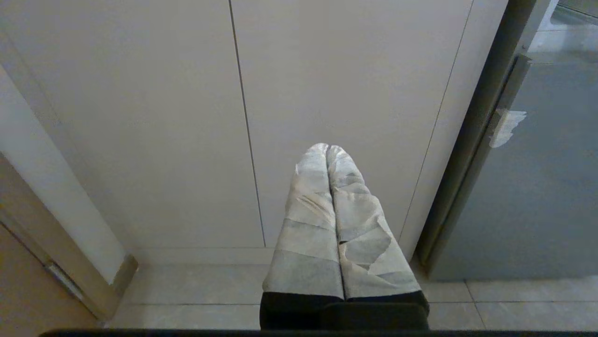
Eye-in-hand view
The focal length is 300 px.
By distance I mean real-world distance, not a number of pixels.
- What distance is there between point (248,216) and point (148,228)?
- In the real scene, point (248,216) and point (148,228) are separated by 34.6 cm, point to point.
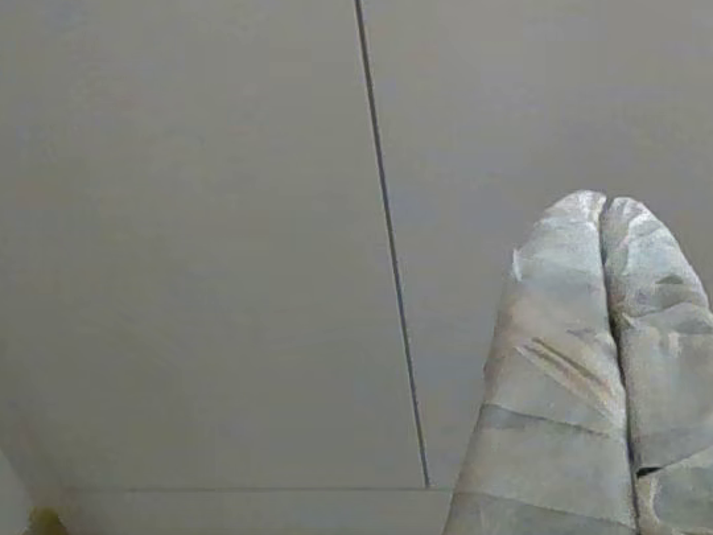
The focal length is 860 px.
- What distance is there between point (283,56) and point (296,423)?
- In the real scene, point (283,56) and point (296,423) are separated by 47.9 cm, point to point.
